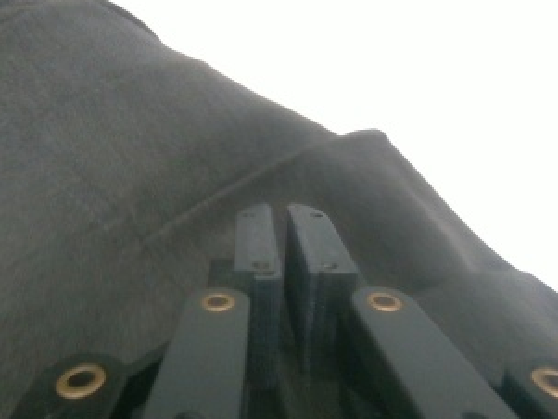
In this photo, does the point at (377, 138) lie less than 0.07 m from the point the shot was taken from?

no

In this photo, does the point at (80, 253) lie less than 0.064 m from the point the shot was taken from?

no

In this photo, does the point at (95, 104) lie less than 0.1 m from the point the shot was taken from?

no

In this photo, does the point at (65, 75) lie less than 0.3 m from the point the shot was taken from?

yes

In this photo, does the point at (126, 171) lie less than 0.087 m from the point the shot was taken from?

no

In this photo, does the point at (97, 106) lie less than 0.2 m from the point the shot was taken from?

yes

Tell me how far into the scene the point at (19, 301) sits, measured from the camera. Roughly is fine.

0.10 m

